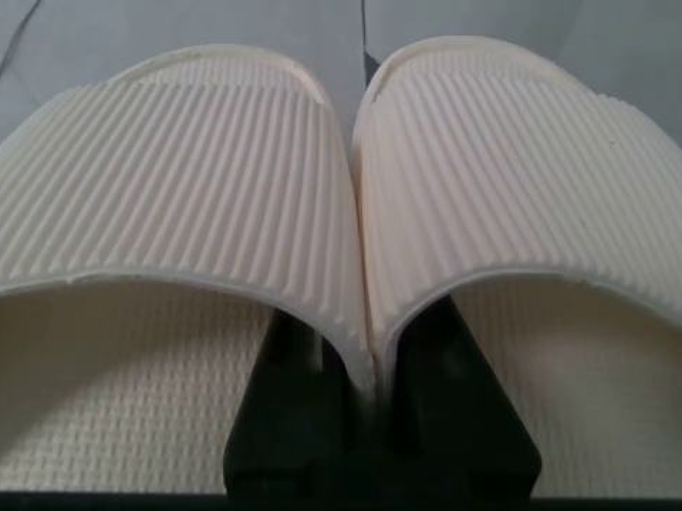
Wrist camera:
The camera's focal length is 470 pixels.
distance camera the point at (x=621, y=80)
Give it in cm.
33.8 cm.
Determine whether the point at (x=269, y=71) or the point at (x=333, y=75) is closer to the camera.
The point at (x=269, y=71).
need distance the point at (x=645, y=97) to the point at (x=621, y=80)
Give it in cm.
2.1 cm.
